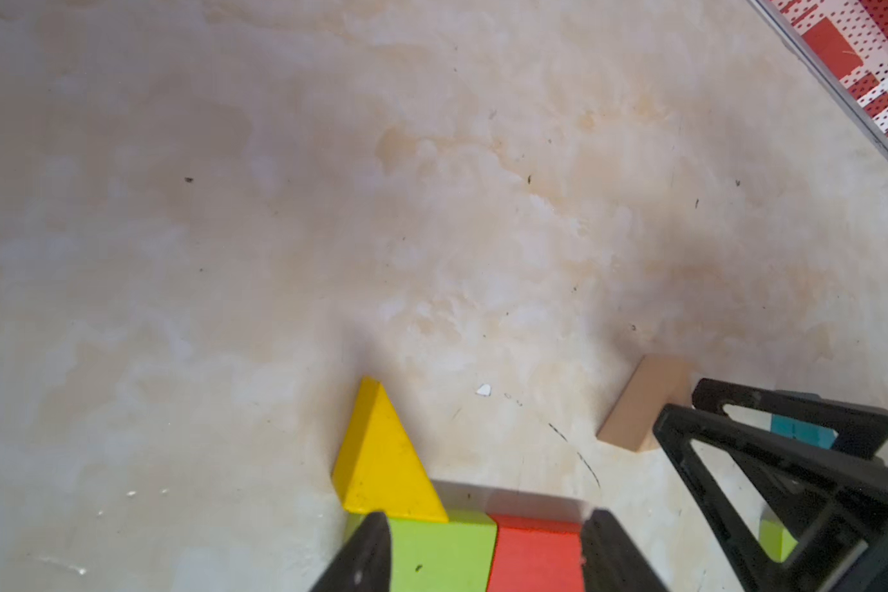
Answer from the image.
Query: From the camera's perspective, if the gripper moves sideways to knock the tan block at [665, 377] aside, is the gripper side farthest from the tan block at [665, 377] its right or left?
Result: left
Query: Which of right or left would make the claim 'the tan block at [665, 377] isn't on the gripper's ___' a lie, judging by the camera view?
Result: right
